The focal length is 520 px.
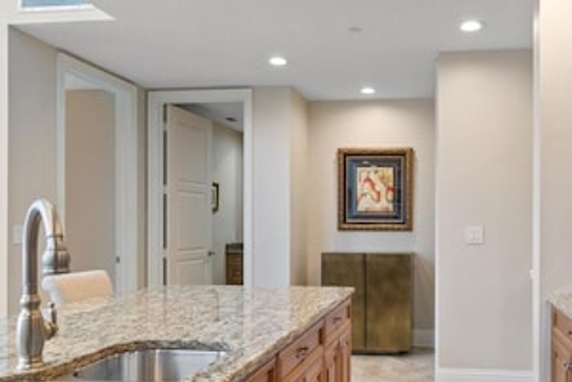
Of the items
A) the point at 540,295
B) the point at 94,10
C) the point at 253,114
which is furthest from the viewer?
the point at 253,114

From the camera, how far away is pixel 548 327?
95.3 inches

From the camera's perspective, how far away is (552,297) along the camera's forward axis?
7.84ft

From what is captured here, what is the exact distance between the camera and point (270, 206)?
4885 mm

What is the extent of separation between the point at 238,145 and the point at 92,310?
556 centimetres

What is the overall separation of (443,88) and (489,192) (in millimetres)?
835

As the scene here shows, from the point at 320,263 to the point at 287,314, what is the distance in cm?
331

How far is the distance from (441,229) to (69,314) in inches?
95.0

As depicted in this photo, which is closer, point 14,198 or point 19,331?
point 19,331

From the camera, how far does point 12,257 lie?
12.3 ft

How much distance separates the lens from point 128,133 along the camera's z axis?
16.7 ft

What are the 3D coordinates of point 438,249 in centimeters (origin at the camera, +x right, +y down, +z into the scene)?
(112, 43, 361)

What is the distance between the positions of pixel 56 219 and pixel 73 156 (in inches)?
170

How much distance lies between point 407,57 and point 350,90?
1.14 metres

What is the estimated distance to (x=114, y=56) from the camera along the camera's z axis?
4.30 m

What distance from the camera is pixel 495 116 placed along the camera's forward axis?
140 inches

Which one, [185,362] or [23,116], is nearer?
[185,362]

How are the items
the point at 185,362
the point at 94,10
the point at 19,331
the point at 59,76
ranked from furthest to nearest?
the point at 59,76
the point at 94,10
the point at 185,362
the point at 19,331

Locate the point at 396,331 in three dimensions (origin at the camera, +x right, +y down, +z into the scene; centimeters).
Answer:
(104, 131, 464)

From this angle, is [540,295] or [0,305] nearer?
[540,295]

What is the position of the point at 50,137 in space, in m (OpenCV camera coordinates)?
(-1.61, -0.36, 4.08)

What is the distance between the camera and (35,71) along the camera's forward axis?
13.1 feet

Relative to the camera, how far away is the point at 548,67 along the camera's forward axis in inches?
97.9
